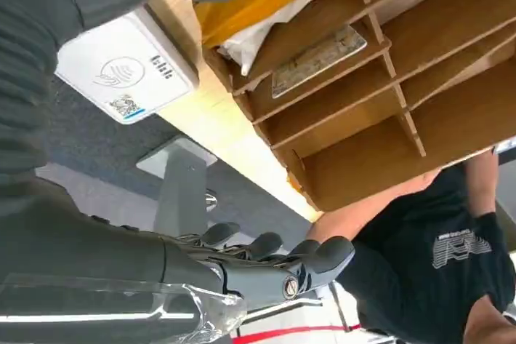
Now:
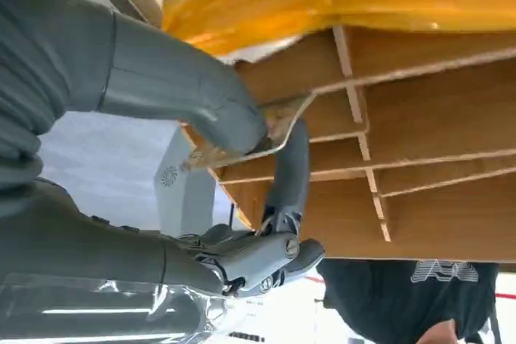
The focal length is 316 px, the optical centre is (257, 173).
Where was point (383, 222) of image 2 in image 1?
[417, 137]
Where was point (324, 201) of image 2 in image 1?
[356, 153]
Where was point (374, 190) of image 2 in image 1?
[404, 104]
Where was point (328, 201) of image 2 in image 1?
[360, 152]
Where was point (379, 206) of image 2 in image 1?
[411, 119]
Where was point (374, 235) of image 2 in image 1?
[412, 159]
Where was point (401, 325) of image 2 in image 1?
[443, 315]
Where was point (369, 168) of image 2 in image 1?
[396, 82]
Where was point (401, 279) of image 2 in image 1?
[425, 269]
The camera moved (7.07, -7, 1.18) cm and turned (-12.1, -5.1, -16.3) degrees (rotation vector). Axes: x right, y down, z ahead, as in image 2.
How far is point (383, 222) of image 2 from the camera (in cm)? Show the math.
Match in image 1: (417, 137)
Lens distortion: small
Without the rotation = (417, 137) rotated by (12.1, 5.1, 16.3) degrees = (474, 120)
Disparity in y = 120 - 222 = -102 px
Pixels from centre = 120 - 173 = -53 px
Depth = (focal length × move down - pixels from centre × move ahead) / disparity = (316 × (-7) - (-53) × 1.18) / (-102) = (-2212 - (-62.54)) / (-102) = -2149.46 / (-102) = 21.1 cm
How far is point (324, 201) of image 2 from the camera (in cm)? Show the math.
Match in image 1: (356, 153)
Lens distortion: small
Without the rotation = (356, 153) rotated by (12.1, 5.1, 16.3) degrees = (402, 118)
Disparity in y = 118 - 201 = -83 px
Pixels from centre = 118 - 173 = -55 px
Depth = (focal length × move down - pixels from centre × move ahead) / disparity = (316 × (-7) - (-55) × 1.18) / (-83) = (-2212 - (-64.9)) / (-83) = -2147.1 / (-83) = 25.9 cm
